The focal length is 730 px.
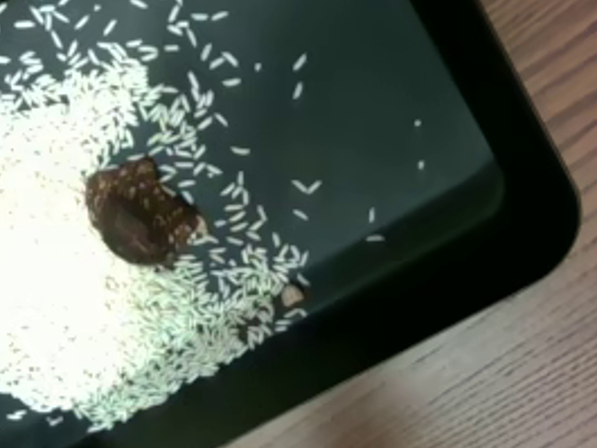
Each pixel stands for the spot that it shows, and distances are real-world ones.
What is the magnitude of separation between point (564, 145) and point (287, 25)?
11.3 cm

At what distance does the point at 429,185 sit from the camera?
0.288 m

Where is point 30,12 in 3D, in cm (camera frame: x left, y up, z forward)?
(9.6, 7.6, 25.0)

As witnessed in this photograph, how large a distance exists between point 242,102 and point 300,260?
67mm

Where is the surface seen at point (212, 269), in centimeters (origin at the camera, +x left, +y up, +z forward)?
(3.5, -1.8, 29.0)

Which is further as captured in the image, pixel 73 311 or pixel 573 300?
pixel 573 300

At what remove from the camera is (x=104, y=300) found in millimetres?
289

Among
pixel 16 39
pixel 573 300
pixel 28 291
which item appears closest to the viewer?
pixel 16 39

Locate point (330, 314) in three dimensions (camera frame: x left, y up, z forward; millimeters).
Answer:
(-11, -36, 300)

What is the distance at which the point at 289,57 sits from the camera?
26.6 centimetres

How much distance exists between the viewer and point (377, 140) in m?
0.280

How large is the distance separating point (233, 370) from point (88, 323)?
6.3cm

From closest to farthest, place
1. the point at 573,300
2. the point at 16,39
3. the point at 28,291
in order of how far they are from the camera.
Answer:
the point at 16,39 < the point at 28,291 < the point at 573,300

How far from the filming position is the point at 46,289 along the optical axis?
11.21 inches

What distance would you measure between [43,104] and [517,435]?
0.243 metres

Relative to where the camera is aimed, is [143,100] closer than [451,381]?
Yes

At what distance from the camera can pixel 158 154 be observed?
27.2cm

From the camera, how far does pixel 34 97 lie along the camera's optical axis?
10.21 inches

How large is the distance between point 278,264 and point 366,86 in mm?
76

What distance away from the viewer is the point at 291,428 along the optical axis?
12.73 inches

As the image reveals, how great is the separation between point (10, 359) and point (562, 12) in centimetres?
25.1

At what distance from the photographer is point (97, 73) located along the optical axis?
25.9 cm

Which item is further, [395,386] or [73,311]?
[395,386]
